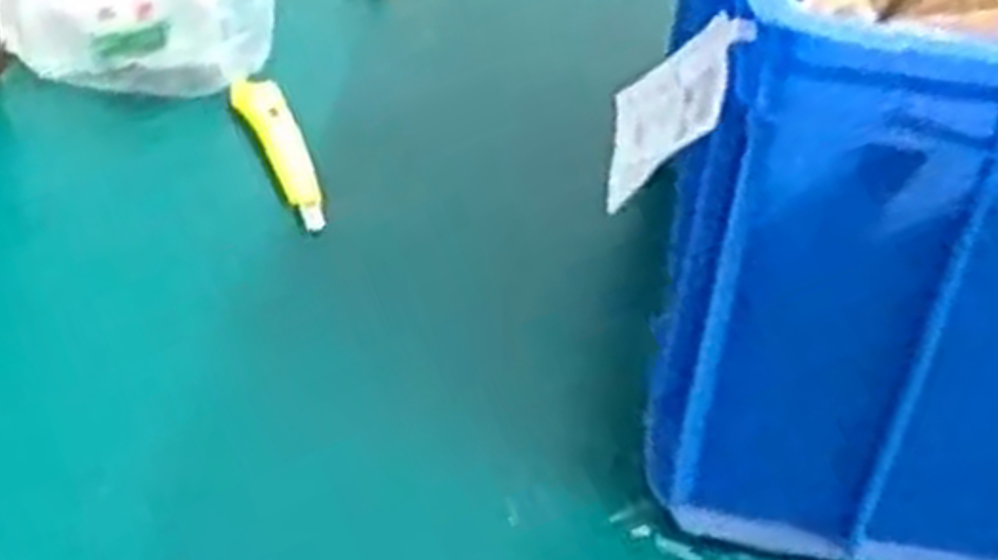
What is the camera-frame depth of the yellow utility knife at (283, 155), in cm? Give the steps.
Edge pixels: (243, 78), (326, 224)
True span across the view ≈ 9.1 cm
Apparent span = √((326 − 243)² + (224 − 78)²) = 168 px
Focal length ≈ 1450 px
Depth = focal length × true span ÷ apparent span = 1450 × 9.1 ÷ 168 = 78.5 cm
